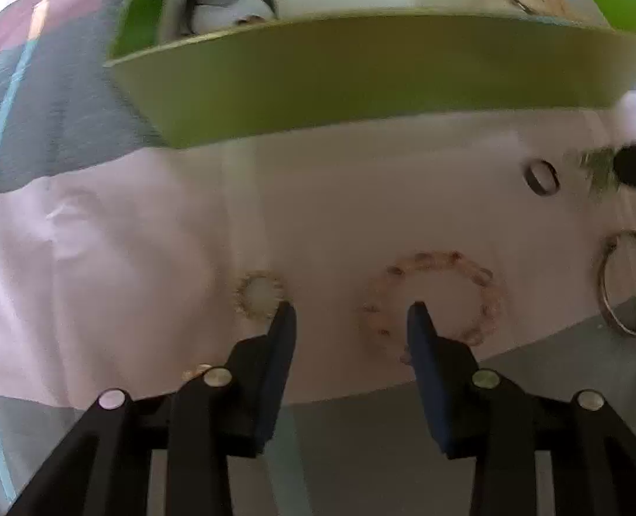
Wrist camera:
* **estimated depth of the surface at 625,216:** 0.149 metres
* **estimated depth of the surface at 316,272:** 0.152 metres
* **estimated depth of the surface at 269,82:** 0.126 metres
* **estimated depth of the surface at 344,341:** 0.147 metres
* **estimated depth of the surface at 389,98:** 0.147 metres
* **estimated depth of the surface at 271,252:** 0.155 metres
